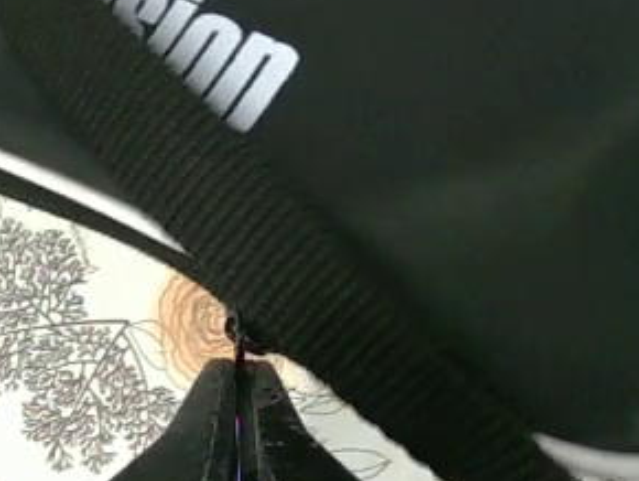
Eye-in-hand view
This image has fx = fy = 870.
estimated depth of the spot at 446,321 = 12.5 cm
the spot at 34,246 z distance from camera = 24.6 cm
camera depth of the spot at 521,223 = 12.7 cm
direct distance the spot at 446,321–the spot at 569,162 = 2.9 cm
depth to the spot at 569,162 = 12.9 cm
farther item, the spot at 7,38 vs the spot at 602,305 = The spot at 7,38
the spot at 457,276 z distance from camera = 12.7 cm
